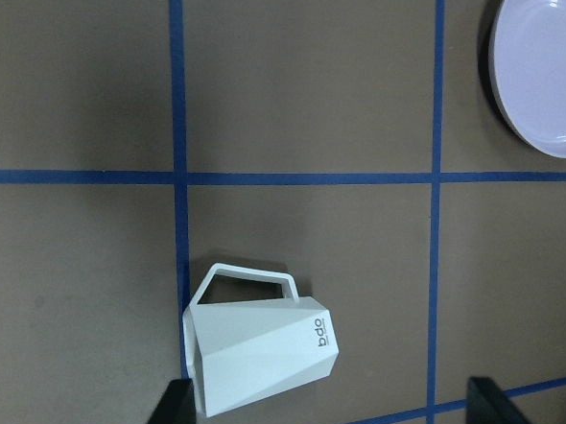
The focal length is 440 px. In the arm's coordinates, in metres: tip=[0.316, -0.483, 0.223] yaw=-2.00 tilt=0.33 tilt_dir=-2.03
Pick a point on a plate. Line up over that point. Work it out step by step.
Plate: at (546, 42)
Where the gripper would land: (230, 269)
Error right in the image ≈ 0.331 m
Error up in the image ≈ 0.204 m
Image right, in the arm's axes = (cos(yaw), sin(yaw)) = (cos(-2.00), sin(-2.00)) = (-0.416, -0.909)
Image up, in the arm's axes = (-sin(yaw), cos(yaw)) = (0.909, -0.416)
Move = error right · image right + error up · image up = 0.331 · (-0.416, -0.909) + 0.204 · (0.909, -0.416) = (0.048, -0.386) m
Target = tip + move = (0.316, -0.483) + (0.048, -0.386) = (0.364, -0.869) m
Length of the move = √(0.048² + (-0.386)²) = 0.389 m
Lined up before moving (within 0.02 m)? 0.389 ≥ 0.02, so no
